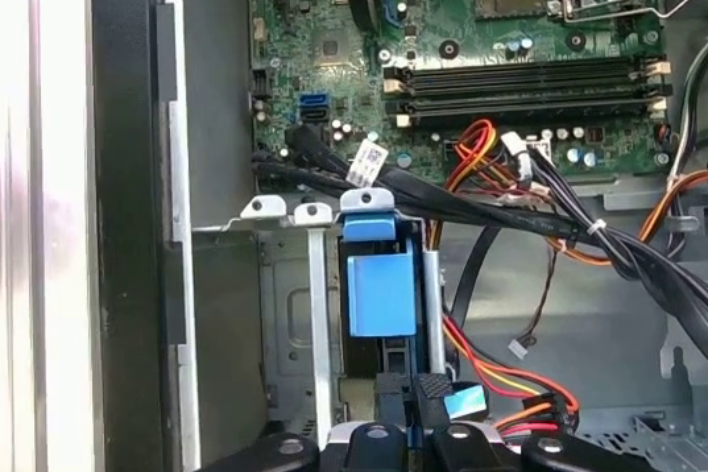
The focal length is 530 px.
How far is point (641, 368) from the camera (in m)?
0.312
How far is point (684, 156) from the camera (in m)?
0.290
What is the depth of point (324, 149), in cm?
24.8
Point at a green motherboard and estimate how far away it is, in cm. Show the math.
Pixel: (484, 7)
Edges: (253, 29), (658, 23)
Size in pixels = √((658 − 253)² + (29 − 23)²) = 405 px
Actual size ≈ 23.9 cm
Distance from the camera = focal length × actual size ÷ size in pixels = 530 × 23.9 ÷ 405 = 31.3 cm
